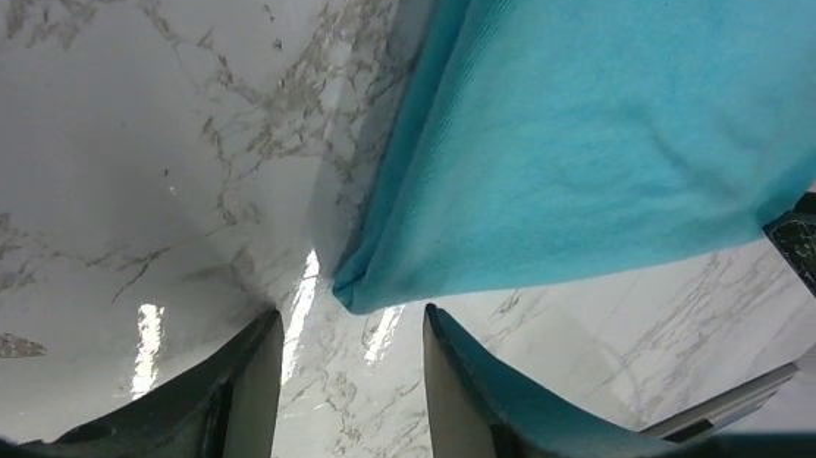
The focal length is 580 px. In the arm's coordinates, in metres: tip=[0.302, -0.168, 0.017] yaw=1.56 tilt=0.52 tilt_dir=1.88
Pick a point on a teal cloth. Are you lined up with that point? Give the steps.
Teal cloth: at (608, 112)
Going straight down, the gripper lands at: (334, 302)
Gap right in the image ≈ 0.078 m
Gap up in the image ≈ 0.040 m
Image right, in the arm's axes = (cos(yaw), sin(yaw)) = (cos(1.56), sin(1.56)) = (0.011, 1.000)
Image up, in the arm's axes = (-sin(yaw), cos(yaw)) = (-1.000, 0.011)
Move = gap right * image right + gap up * image up = 0.078 * (0.011, 1.000) + 0.040 * (-1.000, 0.011) = (-0.039, 0.078) m
Goal = tip + move = (0.302, -0.168) + (-0.039, 0.078) = (0.263, -0.090) m
Distance to move = sqrt((-0.039)^2 + 0.078^2) = 0.087 m
Lined up (within 0.02 m)? 0.087 >= 0.02, so no
